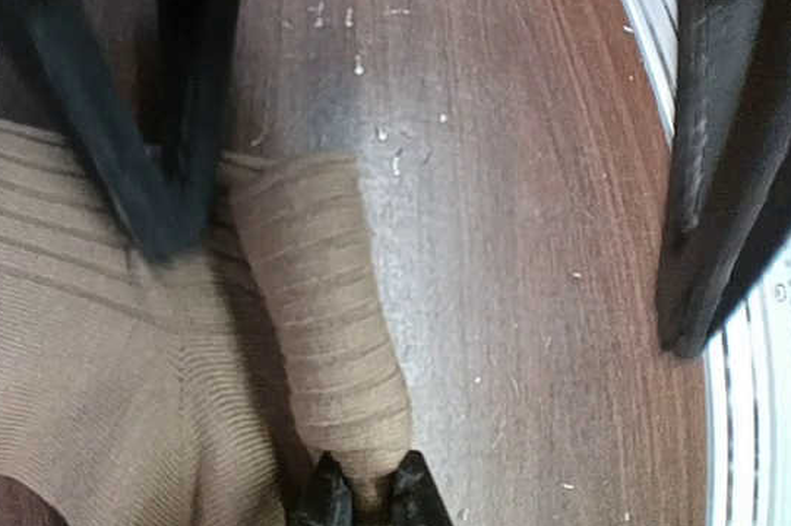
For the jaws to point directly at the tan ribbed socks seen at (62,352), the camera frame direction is up.
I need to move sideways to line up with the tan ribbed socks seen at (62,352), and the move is 6.1 centimeters left.
